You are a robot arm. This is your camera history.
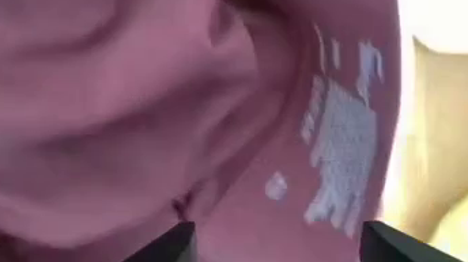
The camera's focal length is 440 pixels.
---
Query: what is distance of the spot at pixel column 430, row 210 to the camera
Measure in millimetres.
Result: 205
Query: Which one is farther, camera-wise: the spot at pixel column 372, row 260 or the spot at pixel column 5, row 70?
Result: spot at pixel column 5, row 70
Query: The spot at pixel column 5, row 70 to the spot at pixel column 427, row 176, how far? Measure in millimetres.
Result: 180
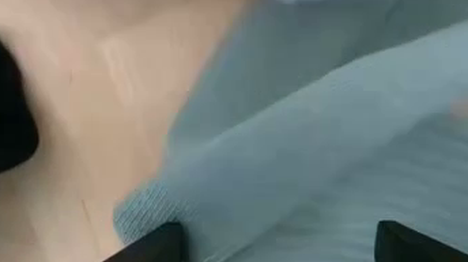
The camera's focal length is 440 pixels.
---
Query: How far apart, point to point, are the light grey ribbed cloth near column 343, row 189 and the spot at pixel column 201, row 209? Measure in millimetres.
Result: 42
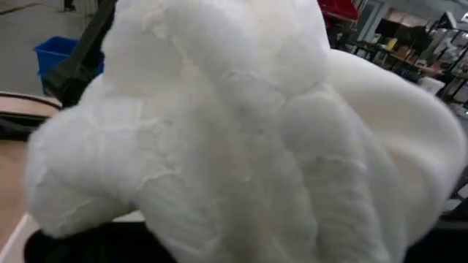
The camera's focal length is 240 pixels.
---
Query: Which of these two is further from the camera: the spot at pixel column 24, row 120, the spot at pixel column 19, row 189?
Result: spot at pixel column 24, row 120
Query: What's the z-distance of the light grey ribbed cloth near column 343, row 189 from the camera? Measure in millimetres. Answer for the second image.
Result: 125
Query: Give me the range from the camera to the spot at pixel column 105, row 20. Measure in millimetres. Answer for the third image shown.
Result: 475
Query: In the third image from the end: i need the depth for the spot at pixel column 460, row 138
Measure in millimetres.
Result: 208
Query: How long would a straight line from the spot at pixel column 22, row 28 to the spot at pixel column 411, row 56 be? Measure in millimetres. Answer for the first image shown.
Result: 160
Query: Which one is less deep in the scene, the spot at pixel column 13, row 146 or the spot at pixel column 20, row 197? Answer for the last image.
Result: spot at pixel column 20, row 197
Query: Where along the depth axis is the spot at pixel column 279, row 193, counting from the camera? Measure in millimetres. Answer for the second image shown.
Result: 116
